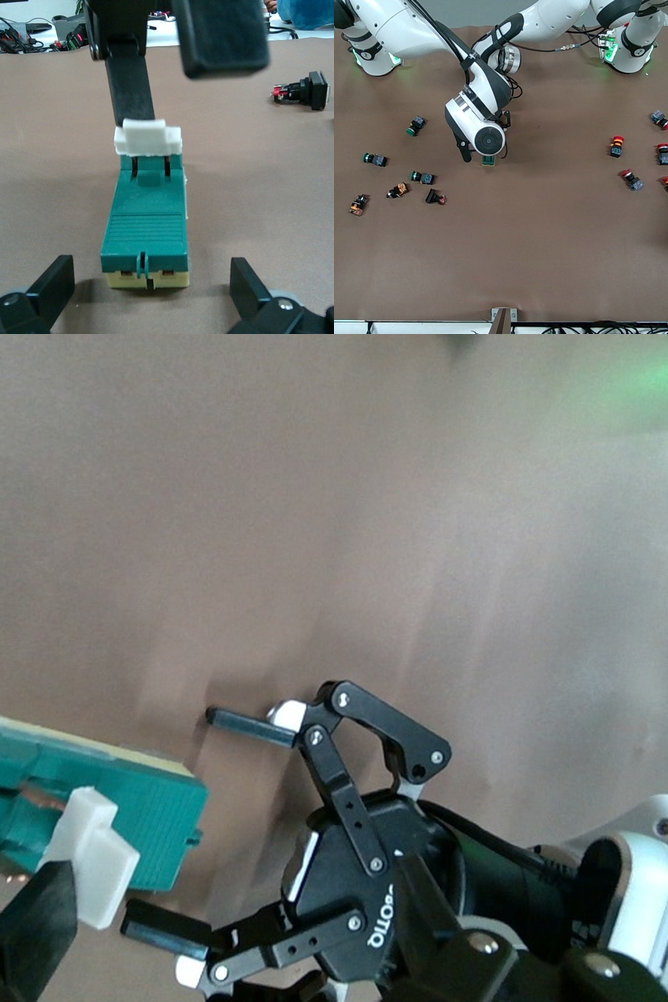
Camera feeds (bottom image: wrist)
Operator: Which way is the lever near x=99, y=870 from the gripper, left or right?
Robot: left
